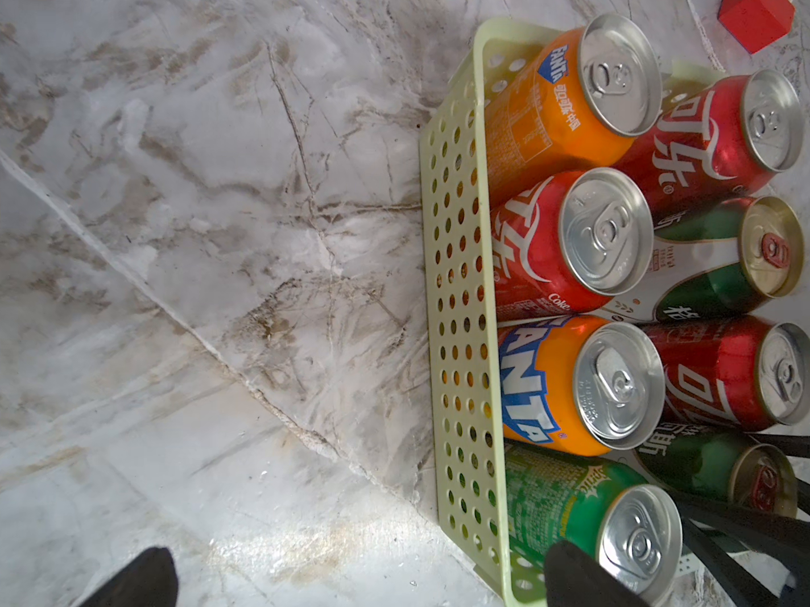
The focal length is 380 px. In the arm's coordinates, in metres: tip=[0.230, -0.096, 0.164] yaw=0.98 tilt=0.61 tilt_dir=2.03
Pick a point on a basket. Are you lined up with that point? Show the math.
Basket: pixel (458, 287)
Going straight down, the gripper lands at: (278, 447)
Gap right in the picture ≈ 0.099 m
Gap up in the picture ≈ 0.092 m
Picture right, in the arm's axes = (cos(yaw), sin(yaw)) = (cos(0.98), sin(0.98)) = (0.557, 0.830)
Picture up, in the arm's axes = (-sin(yaw), cos(yaw)) = (-0.830, 0.557)
Move = gap right × picture right + gap up × picture up = 0.099 × (0.557, 0.830) + 0.092 × (-0.830, 0.557) = (-0.021, 0.133) m
Goal = tip + move = (0.230, -0.096) + (-0.021, 0.133) = (0.209, 0.037) m
Distance to move = √((-0.021)² + 0.133²) = 0.135 m
Lined up (within 0.02 m)? 0.135 ≥ 0.02, so no
